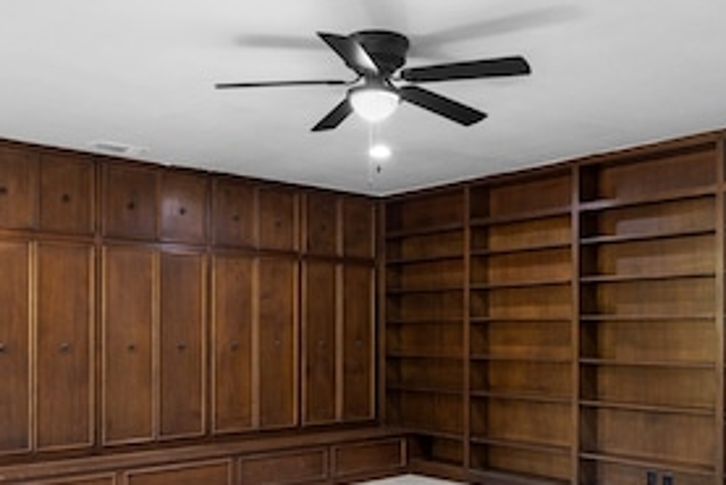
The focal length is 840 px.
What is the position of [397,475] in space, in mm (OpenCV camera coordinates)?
(299, 2047, 7175)

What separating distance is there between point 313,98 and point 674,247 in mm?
2850

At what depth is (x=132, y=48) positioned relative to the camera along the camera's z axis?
3.90 metres

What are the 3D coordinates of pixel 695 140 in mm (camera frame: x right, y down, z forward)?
(2167, -640, 5631)

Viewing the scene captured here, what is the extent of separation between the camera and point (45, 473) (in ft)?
16.7

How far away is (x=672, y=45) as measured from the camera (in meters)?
3.87

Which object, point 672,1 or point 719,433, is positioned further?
point 719,433

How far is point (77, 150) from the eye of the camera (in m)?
5.98

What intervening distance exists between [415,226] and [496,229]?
2.91ft

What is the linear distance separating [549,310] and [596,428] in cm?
99

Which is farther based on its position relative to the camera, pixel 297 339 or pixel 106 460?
pixel 297 339

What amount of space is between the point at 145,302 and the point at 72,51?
2653 mm

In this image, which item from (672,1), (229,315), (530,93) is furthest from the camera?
(229,315)

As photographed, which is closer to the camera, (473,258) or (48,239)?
(48,239)

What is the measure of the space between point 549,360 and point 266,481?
2390 millimetres

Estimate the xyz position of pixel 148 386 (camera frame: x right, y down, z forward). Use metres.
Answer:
(-1.59, 1.08, 6.17)

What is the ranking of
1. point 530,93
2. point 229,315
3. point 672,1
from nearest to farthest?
point 672,1 < point 530,93 < point 229,315

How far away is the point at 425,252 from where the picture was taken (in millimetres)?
7655

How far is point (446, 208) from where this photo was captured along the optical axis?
296 inches

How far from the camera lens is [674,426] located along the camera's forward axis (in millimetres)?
5792

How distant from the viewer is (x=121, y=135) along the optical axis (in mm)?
5526

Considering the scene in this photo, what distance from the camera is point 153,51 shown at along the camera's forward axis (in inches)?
155

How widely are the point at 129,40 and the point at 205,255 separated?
3001mm
